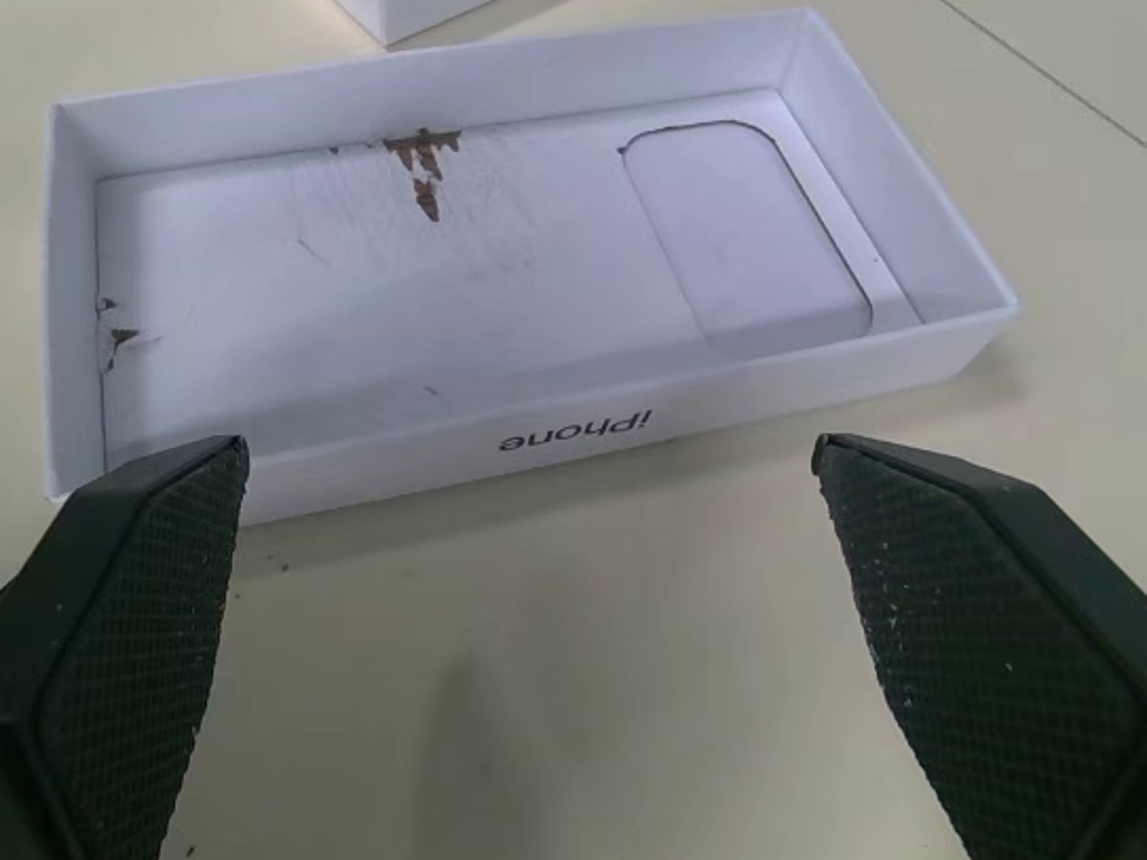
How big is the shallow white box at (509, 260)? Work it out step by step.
Actual size ≈ 21.9 cm
Opposite edges: (48, 328), (944, 197)
Size in the image = √((944 − 48)² + (328 − 197)²) = 906 px
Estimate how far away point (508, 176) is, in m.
0.235
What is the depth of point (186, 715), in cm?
7.9
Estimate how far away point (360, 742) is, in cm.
15.5
